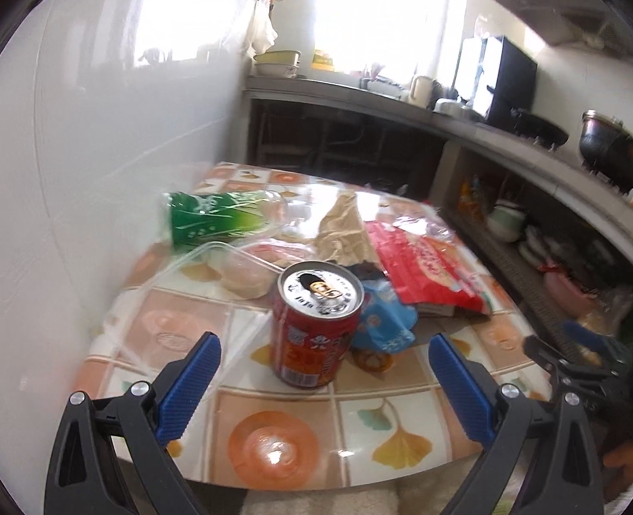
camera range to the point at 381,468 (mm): 142
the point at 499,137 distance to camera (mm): 675
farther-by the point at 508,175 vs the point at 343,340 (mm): 846
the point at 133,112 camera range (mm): 235
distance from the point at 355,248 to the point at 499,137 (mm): 866
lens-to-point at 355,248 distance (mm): 239
